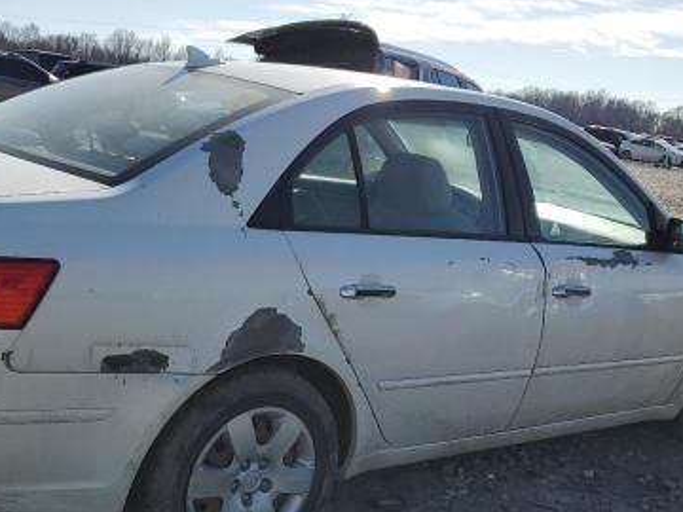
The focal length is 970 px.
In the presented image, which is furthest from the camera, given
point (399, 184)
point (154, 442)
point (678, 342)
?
point (678, 342)

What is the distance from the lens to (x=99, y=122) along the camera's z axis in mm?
3280

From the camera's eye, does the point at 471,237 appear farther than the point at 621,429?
No

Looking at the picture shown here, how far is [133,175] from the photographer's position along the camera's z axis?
284 cm

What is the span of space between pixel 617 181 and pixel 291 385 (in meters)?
2.01

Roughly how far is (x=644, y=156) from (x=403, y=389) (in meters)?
48.9

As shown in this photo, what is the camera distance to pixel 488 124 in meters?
3.83

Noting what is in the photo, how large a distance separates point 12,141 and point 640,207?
8.75ft

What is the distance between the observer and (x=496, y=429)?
12.6ft

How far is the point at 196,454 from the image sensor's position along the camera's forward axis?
288cm

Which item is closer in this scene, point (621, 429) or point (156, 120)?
point (156, 120)

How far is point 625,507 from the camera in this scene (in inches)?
163

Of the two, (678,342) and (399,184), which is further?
(678,342)

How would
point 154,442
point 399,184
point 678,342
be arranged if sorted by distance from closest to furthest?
point 154,442 < point 399,184 < point 678,342

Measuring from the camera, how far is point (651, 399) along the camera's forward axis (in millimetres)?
4559

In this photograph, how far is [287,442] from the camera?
10.2 ft

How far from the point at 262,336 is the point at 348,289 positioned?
1.17 feet

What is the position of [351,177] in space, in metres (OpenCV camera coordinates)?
(0.03, -0.26, 3.28)

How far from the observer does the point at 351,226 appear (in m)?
3.22

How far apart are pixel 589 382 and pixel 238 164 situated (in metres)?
1.94

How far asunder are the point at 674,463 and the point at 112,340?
3.15m

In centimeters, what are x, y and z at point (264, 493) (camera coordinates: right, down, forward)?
(-25, 78, 311)

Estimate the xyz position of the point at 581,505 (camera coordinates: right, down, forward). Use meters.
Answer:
(1.00, 1.04, 4.07)
